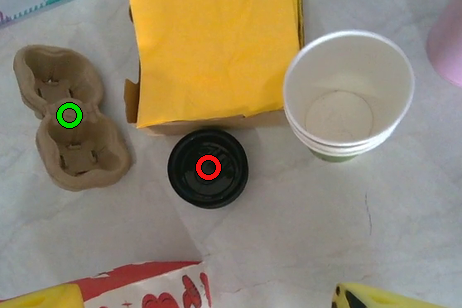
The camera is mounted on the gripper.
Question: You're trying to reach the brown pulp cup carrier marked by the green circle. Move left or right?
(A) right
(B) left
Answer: B

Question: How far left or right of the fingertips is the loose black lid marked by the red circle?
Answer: right 5 millimetres

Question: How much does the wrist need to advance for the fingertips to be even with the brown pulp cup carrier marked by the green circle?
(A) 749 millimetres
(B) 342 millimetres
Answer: B

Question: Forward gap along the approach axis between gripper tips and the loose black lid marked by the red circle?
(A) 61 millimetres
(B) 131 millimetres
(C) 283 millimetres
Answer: C

